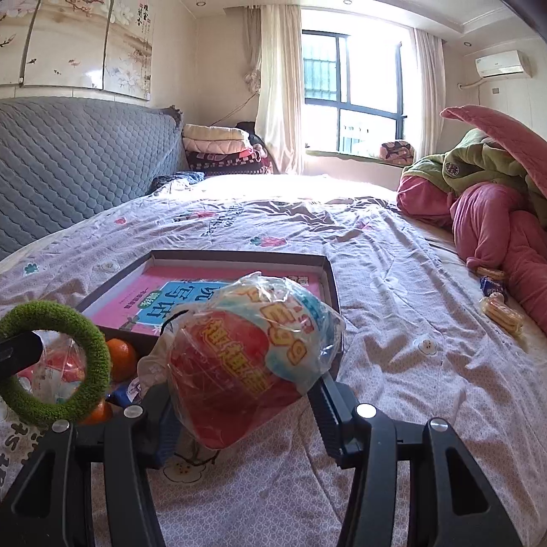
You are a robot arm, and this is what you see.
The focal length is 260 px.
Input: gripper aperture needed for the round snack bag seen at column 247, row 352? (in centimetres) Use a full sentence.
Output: For the round snack bag seen at column 247, row 352, the width is 4.6 cm.
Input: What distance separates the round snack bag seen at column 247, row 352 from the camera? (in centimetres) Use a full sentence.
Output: The z-distance from the camera to the round snack bag seen at column 247, row 352 is 7.7 cm.
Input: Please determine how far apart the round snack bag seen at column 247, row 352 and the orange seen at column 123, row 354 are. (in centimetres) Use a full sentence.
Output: A string stretched from the round snack bag seen at column 247, row 352 to the orange seen at column 123, row 354 would measure 17.7 cm.
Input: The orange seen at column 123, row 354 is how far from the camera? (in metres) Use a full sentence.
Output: The orange seen at column 123, row 354 is at a depth of 0.208 m.
